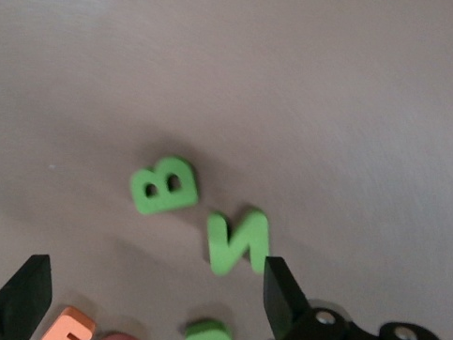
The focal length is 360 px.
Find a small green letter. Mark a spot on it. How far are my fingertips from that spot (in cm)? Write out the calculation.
Where the fingertips would meet: pixel (157, 276), depth: about 16.4 cm
Small green letter: pixel (163, 187), depth: about 17.9 cm
Ahead = object depth - fingertip depth = 17.9 - 16.4 = 1.5 cm
Right of the fingertips: about 0.2 cm
Down from the fingertips: about -3.9 cm
Total distance = sqrt(ahead^2 + right^2 + down^2) = sqrt(1.5^2 + 0.2^2 + (-3.9)^2) = 4.2 cm
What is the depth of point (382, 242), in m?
0.186
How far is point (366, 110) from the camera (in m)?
0.175
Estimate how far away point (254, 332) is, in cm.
19.9
